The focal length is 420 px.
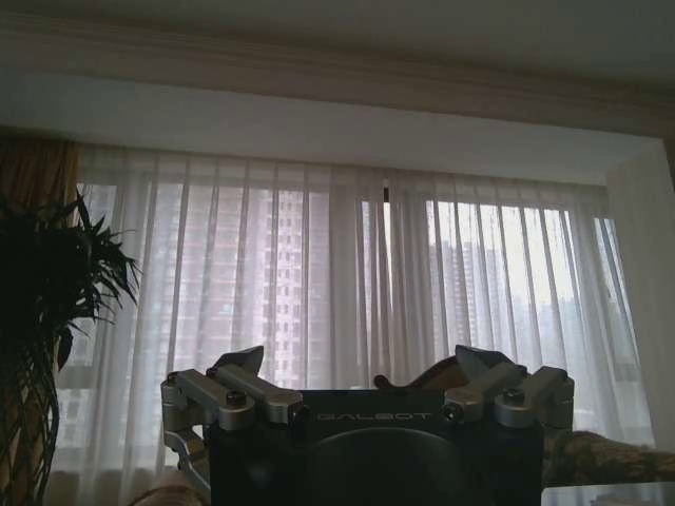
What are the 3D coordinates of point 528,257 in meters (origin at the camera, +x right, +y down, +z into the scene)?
(1.341, 0.008, 2.946)

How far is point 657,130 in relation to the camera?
2.267 metres

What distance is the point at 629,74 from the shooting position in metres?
2.118

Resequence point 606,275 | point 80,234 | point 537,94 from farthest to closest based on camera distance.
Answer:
point 606,275, point 537,94, point 80,234

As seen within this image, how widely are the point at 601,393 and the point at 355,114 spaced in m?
2.458

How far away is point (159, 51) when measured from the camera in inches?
72.35

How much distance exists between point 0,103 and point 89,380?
4.837 feet

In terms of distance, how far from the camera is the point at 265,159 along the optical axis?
2.711 m

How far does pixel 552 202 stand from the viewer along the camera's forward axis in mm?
3104

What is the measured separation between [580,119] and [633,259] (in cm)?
89.8

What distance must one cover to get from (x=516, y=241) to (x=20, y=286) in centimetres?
285.1

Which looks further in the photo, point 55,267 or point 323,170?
point 323,170

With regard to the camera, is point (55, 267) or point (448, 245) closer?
point (55, 267)

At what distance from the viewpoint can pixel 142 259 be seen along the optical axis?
2447 millimetres

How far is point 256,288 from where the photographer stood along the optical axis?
8.294ft

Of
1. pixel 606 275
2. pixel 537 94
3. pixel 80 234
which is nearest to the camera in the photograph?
pixel 80 234

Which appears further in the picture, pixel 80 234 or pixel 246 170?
pixel 246 170

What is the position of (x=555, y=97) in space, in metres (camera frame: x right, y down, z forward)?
(1.131, -0.837, 2.175)

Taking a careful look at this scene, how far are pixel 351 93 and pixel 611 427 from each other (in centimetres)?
269.9

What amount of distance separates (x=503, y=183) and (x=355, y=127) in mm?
1428

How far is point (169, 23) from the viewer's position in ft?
5.957

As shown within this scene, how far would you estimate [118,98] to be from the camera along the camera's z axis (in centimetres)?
194.7

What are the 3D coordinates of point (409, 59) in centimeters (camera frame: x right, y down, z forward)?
(34.1, -96.8, 203.5)
